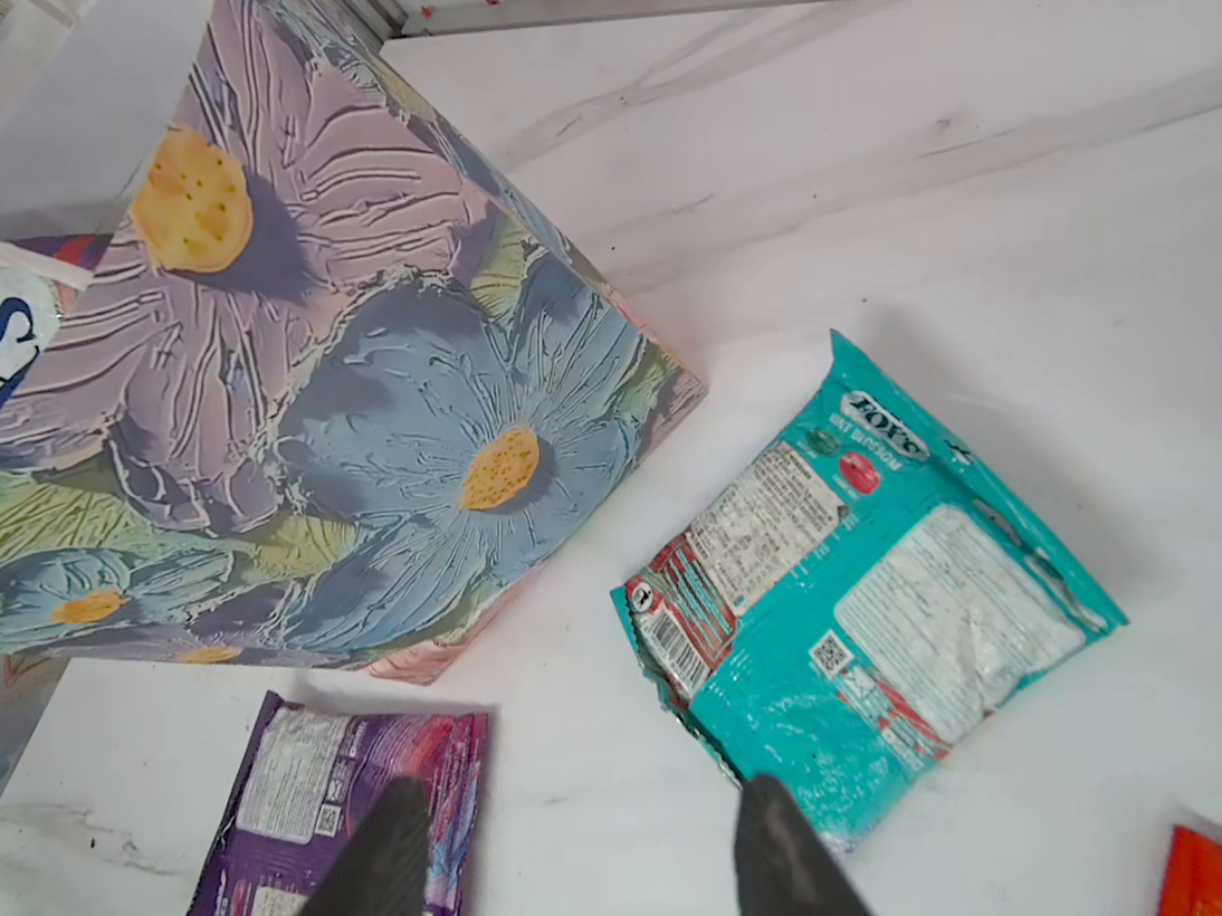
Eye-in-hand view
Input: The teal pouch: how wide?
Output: 14.5 cm
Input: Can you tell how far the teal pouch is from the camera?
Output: 27.4 cm
